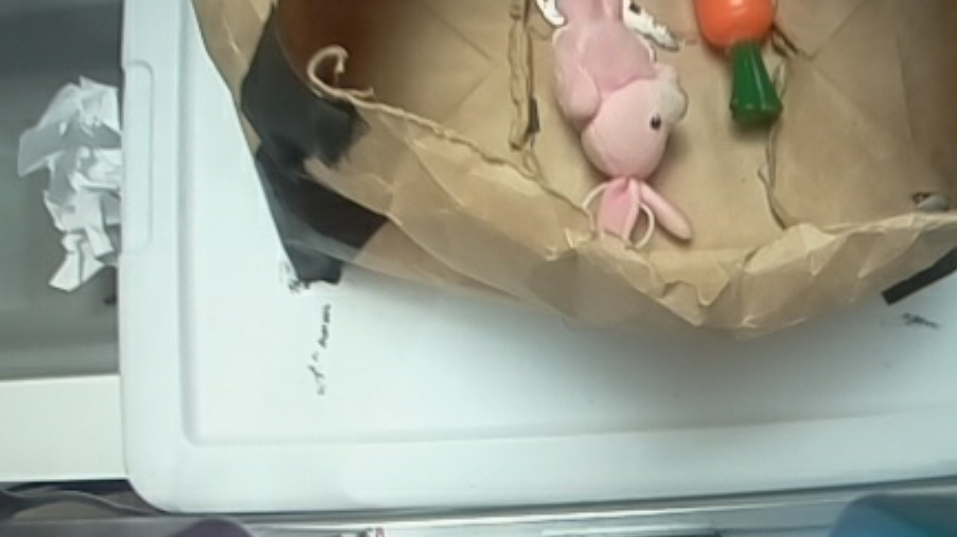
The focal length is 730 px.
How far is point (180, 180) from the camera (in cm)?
30.0
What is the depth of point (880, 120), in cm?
28.6
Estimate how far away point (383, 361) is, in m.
0.288
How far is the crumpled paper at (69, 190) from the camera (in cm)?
33.3
